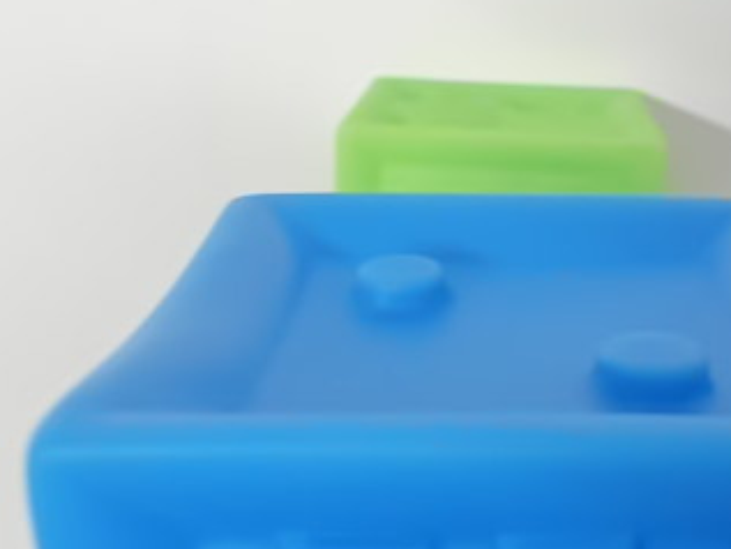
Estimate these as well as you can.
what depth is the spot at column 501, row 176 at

about 19 centimeters

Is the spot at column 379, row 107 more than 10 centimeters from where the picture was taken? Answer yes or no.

yes

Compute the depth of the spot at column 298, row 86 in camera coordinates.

about 24 centimeters

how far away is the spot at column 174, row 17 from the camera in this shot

about 24 centimeters

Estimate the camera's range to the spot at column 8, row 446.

about 27 centimeters

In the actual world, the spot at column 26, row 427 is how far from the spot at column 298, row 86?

about 10 centimeters

